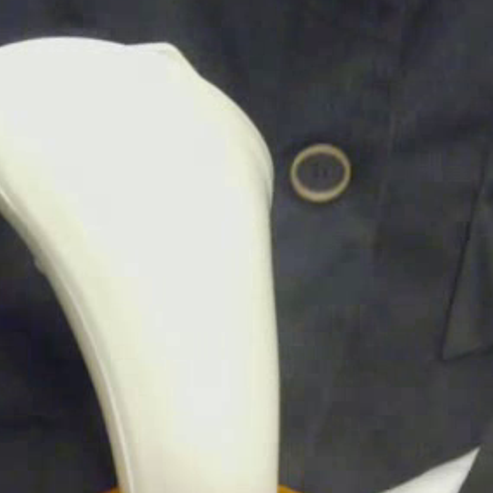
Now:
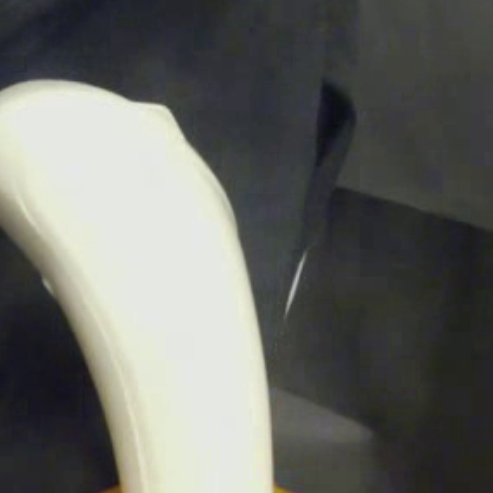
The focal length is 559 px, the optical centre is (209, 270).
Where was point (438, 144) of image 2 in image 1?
out of view
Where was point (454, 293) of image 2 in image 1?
out of view
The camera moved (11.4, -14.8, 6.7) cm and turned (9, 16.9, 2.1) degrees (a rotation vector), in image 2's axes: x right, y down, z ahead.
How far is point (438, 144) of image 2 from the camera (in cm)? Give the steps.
Same point in image 1: out of view, so can't triangulate
Estimated depth ≈ 59.0 cm
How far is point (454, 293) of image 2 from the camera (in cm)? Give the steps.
Same point in image 1: out of view, so can't triangulate
Estimated depth ≈ 62.5 cm
